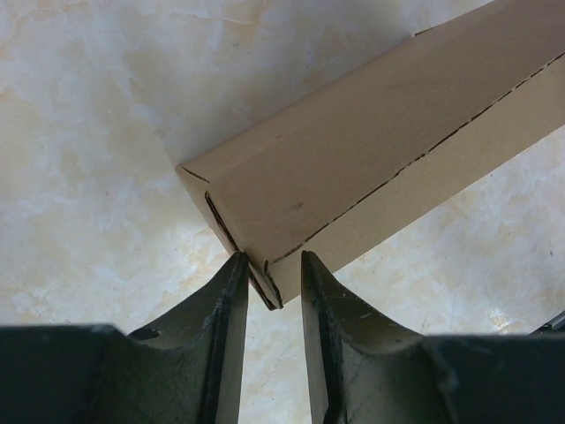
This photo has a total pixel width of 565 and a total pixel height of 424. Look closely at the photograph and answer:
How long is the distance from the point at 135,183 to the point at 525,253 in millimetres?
444

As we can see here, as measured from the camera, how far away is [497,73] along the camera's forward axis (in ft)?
0.570

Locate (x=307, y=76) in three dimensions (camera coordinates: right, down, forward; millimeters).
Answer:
(23, -123, 346)

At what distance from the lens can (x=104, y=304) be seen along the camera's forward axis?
318mm

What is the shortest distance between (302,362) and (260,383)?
0.046m

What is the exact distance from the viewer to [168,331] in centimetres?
7.4

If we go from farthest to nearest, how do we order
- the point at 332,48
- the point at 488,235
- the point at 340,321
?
1. the point at 488,235
2. the point at 332,48
3. the point at 340,321

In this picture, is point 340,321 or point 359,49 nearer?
point 340,321

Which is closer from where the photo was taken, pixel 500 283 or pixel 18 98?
pixel 18 98

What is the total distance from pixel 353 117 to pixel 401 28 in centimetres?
23.1

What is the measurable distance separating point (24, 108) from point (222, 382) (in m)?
0.296

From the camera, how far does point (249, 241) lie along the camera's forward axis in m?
0.150

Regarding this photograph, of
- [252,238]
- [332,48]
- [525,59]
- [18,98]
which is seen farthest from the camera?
[332,48]

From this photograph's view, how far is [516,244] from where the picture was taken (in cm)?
45.2

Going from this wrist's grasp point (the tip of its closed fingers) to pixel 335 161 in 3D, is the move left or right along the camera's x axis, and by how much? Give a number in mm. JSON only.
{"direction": "right", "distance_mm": 26}

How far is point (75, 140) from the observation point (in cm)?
29.4

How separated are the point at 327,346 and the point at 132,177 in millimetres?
272

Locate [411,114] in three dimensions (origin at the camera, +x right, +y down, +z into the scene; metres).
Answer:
(0.060, -0.045, 0.177)

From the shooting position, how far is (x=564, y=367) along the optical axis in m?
0.031

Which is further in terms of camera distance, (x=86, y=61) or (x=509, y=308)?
(x=509, y=308)

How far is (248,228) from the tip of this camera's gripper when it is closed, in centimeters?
1.8

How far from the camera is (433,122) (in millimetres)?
165

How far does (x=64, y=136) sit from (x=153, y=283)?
0.139 m

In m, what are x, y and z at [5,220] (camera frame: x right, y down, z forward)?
(-0.214, 0.006, 0.287)

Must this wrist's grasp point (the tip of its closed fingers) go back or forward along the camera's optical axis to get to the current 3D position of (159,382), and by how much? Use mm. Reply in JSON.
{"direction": "back", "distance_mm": 104}

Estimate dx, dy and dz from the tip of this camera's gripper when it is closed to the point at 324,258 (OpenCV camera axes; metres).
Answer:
(0.020, -0.001, 0.005)

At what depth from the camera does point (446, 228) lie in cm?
41.7
